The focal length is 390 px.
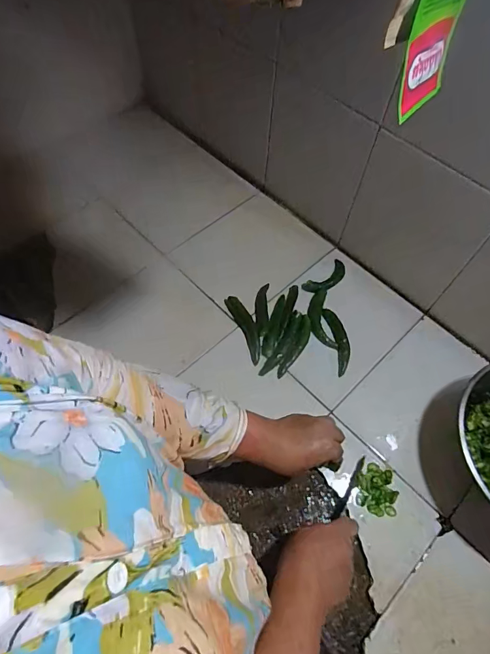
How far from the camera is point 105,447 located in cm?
23.8

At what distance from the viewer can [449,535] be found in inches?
20.20

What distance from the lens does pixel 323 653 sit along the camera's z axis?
1.492 ft

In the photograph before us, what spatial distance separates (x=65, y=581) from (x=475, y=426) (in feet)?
1.809

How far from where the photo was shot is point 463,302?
73.8 cm

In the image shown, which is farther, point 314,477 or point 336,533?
point 314,477

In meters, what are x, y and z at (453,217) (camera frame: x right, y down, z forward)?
(0.342, -0.180, 0.641)

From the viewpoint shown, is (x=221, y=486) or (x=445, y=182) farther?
(x=445, y=182)

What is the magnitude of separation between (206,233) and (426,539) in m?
0.624

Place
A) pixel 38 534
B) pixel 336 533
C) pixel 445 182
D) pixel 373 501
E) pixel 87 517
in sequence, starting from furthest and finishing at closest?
pixel 445 182 → pixel 373 501 → pixel 336 533 → pixel 87 517 → pixel 38 534

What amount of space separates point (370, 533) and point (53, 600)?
43.9 centimetres

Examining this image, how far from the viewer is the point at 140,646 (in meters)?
0.185

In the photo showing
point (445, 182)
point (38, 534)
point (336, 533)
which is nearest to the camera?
point (38, 534)

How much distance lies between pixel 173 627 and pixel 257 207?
28.11 inches

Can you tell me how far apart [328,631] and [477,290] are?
59.6cm

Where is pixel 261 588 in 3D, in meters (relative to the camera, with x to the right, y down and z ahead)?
(0.014, 0.230, 0.344)

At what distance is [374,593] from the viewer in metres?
0.479

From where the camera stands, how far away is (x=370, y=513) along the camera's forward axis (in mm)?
522

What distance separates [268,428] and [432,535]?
26.9 cm

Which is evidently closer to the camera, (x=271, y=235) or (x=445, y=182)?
(x=445, y=182)

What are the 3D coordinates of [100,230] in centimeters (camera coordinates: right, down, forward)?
(-29.3, -19.5, 78.9)

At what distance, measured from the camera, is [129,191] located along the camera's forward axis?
0.865 meters

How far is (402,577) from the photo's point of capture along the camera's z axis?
1.606ft
